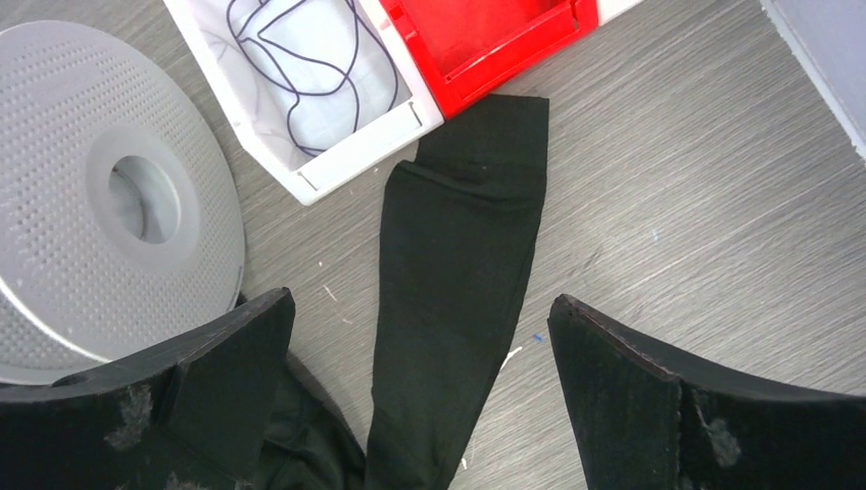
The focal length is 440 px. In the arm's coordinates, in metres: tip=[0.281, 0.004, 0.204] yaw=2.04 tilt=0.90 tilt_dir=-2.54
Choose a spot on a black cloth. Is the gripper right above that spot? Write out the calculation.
Black cloth: pixel (464, 194)
Where the gripper would land: (461, 277)
Offset right in the image ≈ 0.002 m
Offset up in the image ≈ 0.062 m
Image right, in the arm's axes = (cos(yaw), sin(yaw)) = (cos(2.04), sin(2.04)) = (-0.452, 0.892)
Image up, in the arm's axes = (-sin(yaw), cos(yaw)) = (-0.892, -0.452)
Move = offset right × image right + offset up × image up = 0.002 × (-0.452, 0.892) + 0.062 × (-0.892, -0.452) = (-0.056, -0.026) m
Target = tip + move = (0.281, 0.004) + (-0.056, -0.026) = (0.225, -0.022) m
Distance to move = √((-0.056)² + (-0.026)²) = 0.062 m
Lined up (within 0.02 m)? 0.062 ≥ 0.02, so no
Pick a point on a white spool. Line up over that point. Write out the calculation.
White spool: pixel (122, 227)
Where the gripper would land: (461, 277)
Offset right in the image ≈ -0.179 m
Offset up in the image ≈ 0.032 m
Image right, in the arm's axes = (cos(yaw), sin(yaw)) = (cos(2.04), sin(2.04)) = (-0.452, 0.892)
Image up, in the arm's axes = (-sin(yaw), cos(yaw)) = (-0.892, -0.452)
Move = offset right × image right + offset up × image up = -0.179 × (-0.452, 0.892) + 0.032 × (-0.892, -0.452) = (0.052, -0.174) m
Target = tip + move = (0.281, 0.004) + (0.052, -0.174) = (0.333, -0.170) m
Distance to move = √(0.052² + (-0.174)²) = 0.182 m
Already lined up (within 0.02 m)? 0.182 ≥ 0.02, so no
